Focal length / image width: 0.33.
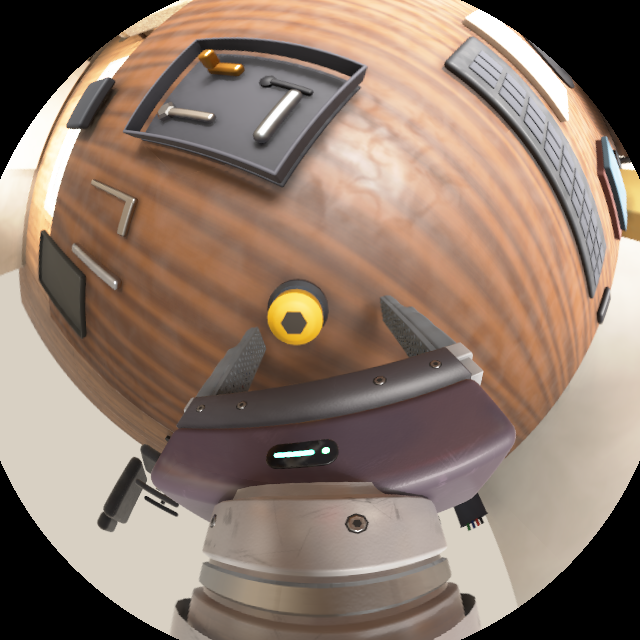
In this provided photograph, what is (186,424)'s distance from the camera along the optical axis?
0.063m

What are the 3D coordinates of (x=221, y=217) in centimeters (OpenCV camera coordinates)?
(-9.7, -10.1, 17.4)

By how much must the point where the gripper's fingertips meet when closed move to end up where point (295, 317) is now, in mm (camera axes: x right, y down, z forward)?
(-20, -6, -16)

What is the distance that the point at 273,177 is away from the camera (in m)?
0.134

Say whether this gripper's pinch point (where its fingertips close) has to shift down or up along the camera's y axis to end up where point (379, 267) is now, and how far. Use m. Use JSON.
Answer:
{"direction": "up", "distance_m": 0.055}

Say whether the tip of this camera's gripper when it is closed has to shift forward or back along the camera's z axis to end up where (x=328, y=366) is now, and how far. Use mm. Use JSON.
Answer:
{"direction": "forward", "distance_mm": 48}

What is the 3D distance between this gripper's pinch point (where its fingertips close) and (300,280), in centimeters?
4.5

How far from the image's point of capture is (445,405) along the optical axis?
4.7 centimetres

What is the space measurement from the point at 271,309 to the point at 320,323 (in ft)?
0.142

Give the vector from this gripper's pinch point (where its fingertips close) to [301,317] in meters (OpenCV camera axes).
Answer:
(-0.015, -0.006, -0.016)

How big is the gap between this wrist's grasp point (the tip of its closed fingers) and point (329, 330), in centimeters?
3.4

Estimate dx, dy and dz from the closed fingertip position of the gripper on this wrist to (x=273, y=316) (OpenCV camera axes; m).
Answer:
(-0.039, -0.007, -0.013)

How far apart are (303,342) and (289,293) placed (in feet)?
0.149

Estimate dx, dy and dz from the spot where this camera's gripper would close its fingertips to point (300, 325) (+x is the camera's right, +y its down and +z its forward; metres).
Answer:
(-0.016, 0.001, -0.013)

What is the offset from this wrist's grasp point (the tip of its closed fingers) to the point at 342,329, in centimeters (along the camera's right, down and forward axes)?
(2.3, 0.6, 3.2)

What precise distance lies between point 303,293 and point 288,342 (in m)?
0.046

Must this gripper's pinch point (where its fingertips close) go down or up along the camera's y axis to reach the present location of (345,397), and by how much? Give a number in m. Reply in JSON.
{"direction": "down", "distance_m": 0.021}

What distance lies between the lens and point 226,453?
49 millimetres

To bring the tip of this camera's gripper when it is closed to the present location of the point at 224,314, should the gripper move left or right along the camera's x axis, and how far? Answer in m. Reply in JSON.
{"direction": "left", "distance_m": 0.103}

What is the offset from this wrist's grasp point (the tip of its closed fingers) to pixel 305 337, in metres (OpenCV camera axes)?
(-0.013, 0.011, -0.007)
